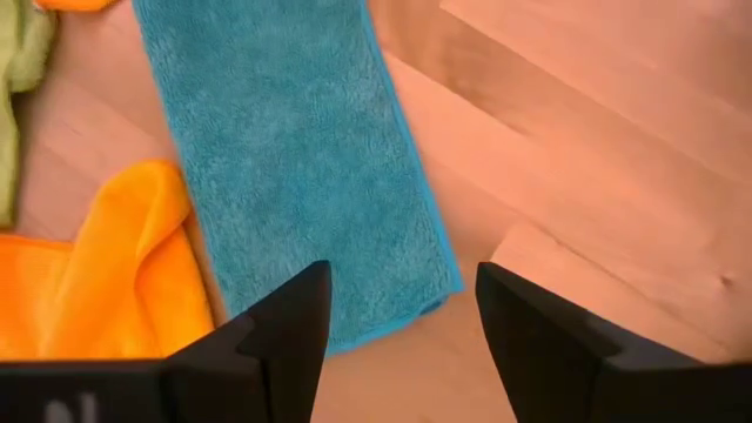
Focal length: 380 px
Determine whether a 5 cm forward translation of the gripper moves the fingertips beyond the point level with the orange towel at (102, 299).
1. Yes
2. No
2
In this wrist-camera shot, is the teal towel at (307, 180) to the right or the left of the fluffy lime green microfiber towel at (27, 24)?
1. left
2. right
2
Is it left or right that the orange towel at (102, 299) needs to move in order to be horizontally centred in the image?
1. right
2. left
1
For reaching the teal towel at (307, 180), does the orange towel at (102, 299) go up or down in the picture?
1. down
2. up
2
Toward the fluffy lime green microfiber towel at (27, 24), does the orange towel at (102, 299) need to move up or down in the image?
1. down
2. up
2
